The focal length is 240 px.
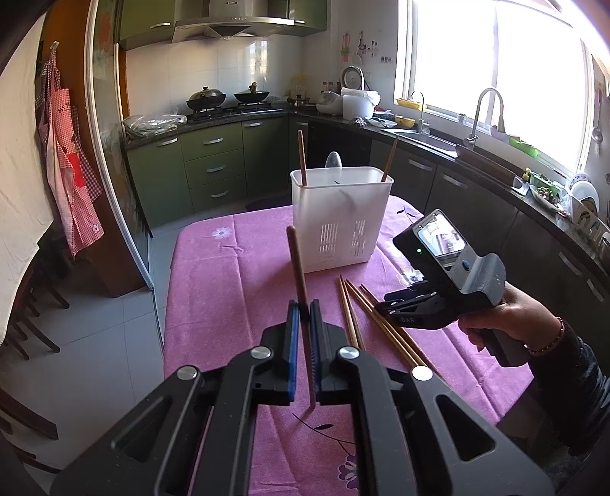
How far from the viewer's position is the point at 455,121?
1095 mm

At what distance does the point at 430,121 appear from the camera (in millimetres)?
1229

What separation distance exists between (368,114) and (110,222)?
1.601 metres

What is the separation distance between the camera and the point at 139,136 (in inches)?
47.05

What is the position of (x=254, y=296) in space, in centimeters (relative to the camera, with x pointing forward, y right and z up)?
(35.0, -7.3, -7.1)

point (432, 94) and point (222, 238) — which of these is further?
point (432, 94)

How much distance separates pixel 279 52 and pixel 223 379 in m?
2.602

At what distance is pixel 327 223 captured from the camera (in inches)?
13.02

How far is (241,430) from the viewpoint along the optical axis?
0.045 meters

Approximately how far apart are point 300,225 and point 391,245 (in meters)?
0.225

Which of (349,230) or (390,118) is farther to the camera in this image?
(390,118)

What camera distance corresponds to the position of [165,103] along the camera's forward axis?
1.460 meters

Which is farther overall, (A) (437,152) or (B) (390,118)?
(B) (390,118)

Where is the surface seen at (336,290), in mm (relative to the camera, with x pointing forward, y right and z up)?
(362, 54, -64)

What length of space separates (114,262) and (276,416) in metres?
1.312

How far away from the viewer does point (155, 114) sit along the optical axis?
136.9cm

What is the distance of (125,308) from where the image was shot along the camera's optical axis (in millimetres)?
1098
